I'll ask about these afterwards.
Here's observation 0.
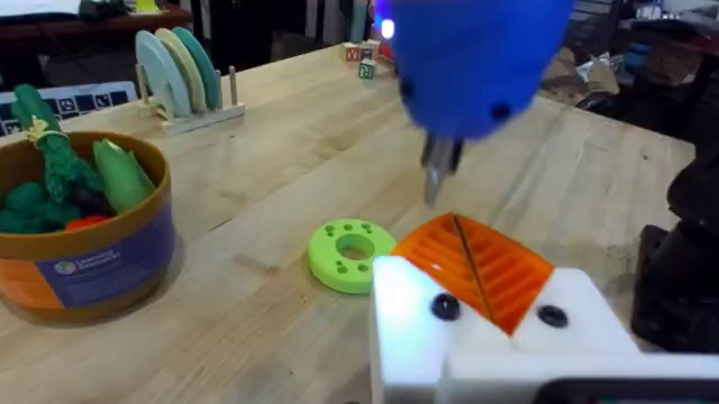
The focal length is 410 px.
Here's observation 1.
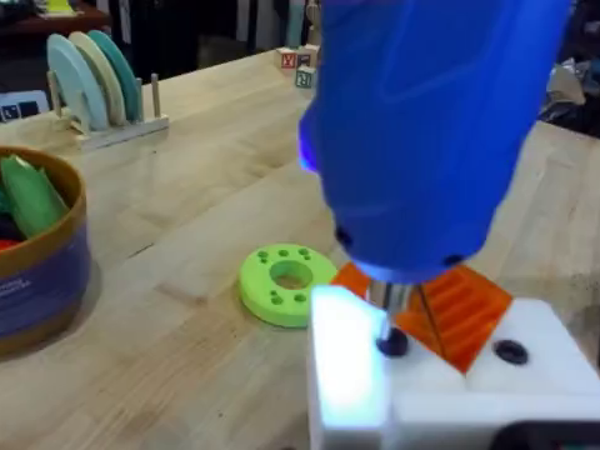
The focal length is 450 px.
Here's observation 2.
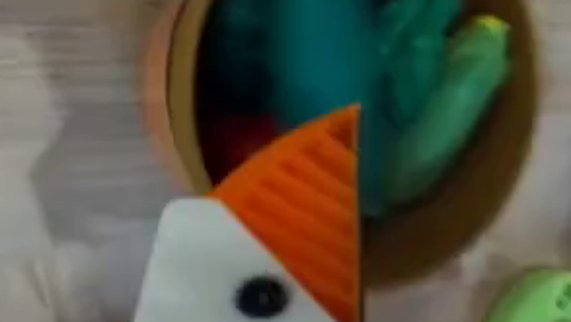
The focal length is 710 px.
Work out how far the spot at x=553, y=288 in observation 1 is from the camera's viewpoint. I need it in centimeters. It's about 46.0 centimeters away.
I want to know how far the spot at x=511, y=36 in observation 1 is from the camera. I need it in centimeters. 7.0 centimeters from the camera.
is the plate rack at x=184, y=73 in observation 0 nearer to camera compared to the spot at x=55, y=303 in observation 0 nope
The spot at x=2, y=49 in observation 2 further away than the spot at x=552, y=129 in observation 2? nope
